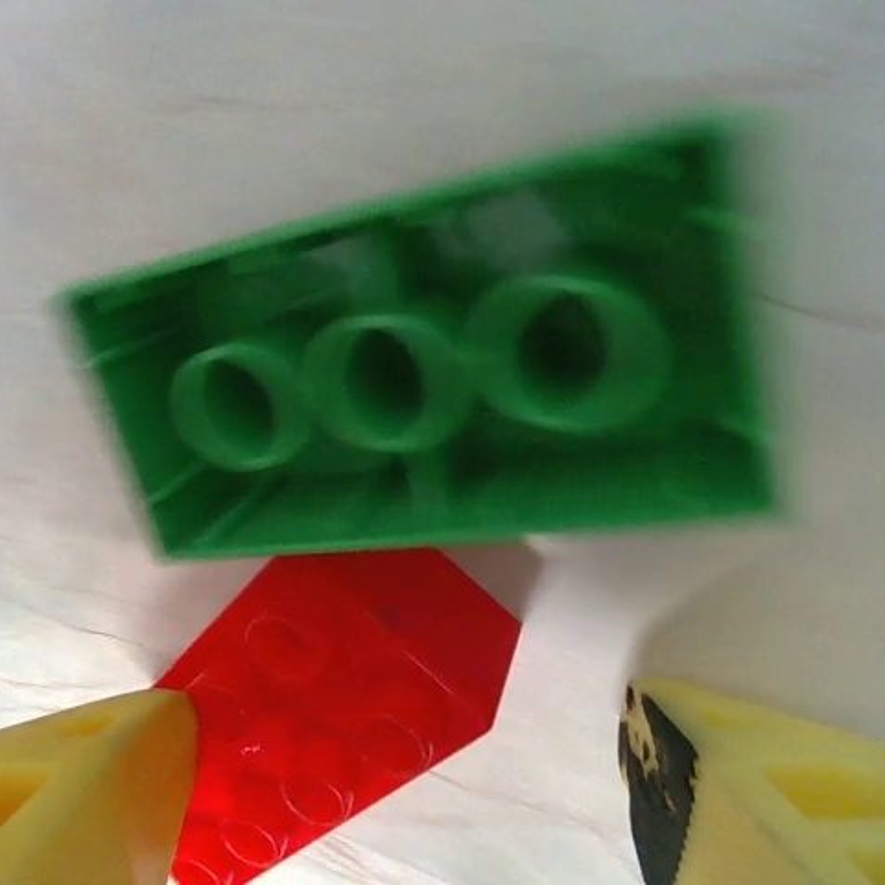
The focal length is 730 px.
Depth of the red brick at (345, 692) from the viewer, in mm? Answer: ~90 mm.
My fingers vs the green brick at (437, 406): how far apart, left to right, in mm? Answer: Right 3 mm.
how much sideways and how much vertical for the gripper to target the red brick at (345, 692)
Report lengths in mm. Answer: Left 7 mm, then up 5 mm.
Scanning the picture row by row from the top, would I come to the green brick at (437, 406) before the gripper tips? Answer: Yes.
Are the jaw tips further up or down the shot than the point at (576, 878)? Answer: Up.
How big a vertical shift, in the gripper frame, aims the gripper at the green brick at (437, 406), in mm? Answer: Up 45 mm.
